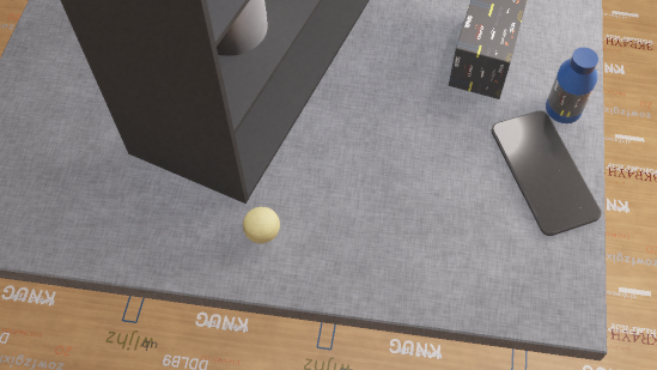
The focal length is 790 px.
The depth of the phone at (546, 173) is 91.7 centimeters.
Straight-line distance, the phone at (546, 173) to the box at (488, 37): 17.5 centimeters.
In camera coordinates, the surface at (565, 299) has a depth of 85.1 centimeters.
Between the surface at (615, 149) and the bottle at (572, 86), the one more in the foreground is the bottle at (572, 86).
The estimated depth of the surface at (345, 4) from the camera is 104.6 centimeters.
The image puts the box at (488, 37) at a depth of 92.8 centimeters.
